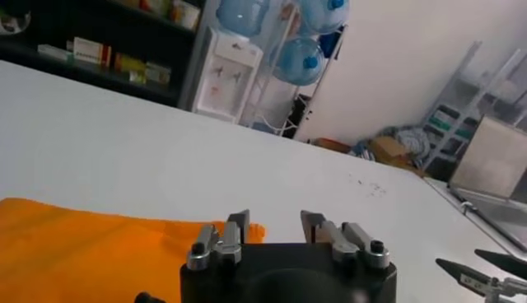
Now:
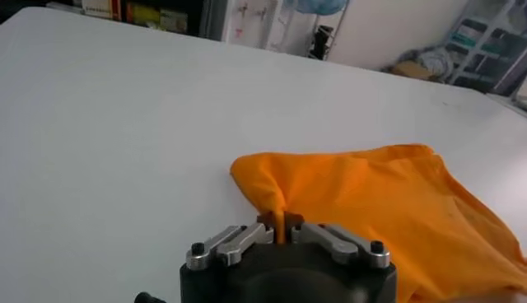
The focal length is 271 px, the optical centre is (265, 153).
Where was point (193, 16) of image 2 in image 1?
[176, 73]
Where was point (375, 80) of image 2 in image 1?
[291, 150]
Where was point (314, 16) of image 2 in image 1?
[294, 86]
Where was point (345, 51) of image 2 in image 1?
[323, 120]
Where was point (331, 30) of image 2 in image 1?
[309, 99]
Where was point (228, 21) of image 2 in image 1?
[204, 80]
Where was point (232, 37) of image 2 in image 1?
[207, 95]
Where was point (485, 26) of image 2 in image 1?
[458, 114]
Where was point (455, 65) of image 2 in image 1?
[432, 146]
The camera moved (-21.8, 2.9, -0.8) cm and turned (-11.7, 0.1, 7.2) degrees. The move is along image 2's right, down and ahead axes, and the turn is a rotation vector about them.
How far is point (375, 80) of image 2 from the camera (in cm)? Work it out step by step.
Match in image 1: (291, 150)
Lens distortion: small
Without the rotation = (291, 150) rotated by (11.7, -0.1, -7.2) degrees = (287, 91)
Shift in x = 287 − 375 = -88 px
Pixels from centre = 287 − 265 = 22 px
Depth = (focal length × move right − pixels from centre × move ahead) ÷ shift = (271 × (-21.8) − 22 × (-0.8)) ÷ (-88) = (-5907.8 − (-17.6)) ÷ (-88) = -5890.2 ÷ (-88) = 66.9 cm
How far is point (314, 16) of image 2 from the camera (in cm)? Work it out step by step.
Match in image 1: (294, 86)
Lens distortion: small
Without the rotation = (294, 86) rotated by (11.7, -0.1, -7.2) degrees = (283, 20)
Shift in x = 283 − 314 = -31 px
Pixels from centre = 283 − 265 = 18 px
Depth = (focal length × move right − pixels from centre × move ahead) ÷ shift = (271 × (-21.8) − 18 × (-0.8)) ÷ (-31) = (-5907.8 − (-14.4)) ÷ (-31) = -5893.4 ÷ (-31) = 190.1 cm
